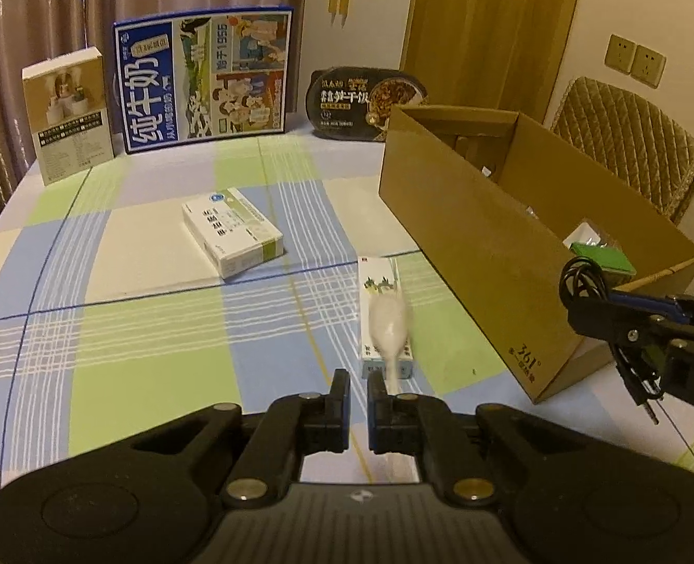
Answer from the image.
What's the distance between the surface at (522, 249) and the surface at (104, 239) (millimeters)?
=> Best guess: 440 millimetres.
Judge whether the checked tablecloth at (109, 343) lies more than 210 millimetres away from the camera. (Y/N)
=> Y.
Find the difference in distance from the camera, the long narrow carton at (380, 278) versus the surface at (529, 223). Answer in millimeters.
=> Depth difference is 95 millimetres.
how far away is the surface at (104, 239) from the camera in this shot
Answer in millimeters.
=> It's about 395 millimetres away.
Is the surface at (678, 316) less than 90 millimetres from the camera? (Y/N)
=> N.
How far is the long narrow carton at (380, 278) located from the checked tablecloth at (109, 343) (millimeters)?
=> Looks like 256 millimetres.
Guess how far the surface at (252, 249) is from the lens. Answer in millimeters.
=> Depth: 372 millimetres.
